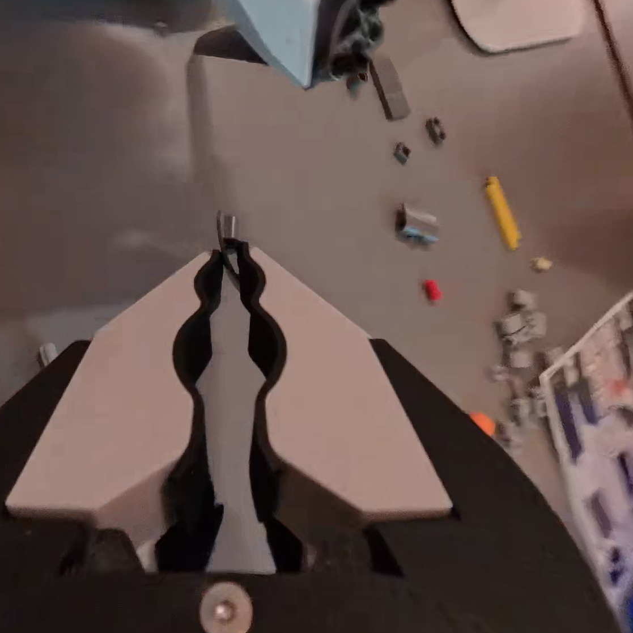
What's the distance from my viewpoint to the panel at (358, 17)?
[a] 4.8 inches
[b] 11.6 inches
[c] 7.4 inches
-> [a]
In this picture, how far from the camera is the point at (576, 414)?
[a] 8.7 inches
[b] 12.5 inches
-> [b]
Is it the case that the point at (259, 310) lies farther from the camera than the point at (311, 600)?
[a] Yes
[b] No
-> [a]
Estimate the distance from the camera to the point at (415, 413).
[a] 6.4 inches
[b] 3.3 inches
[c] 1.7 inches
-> [b]
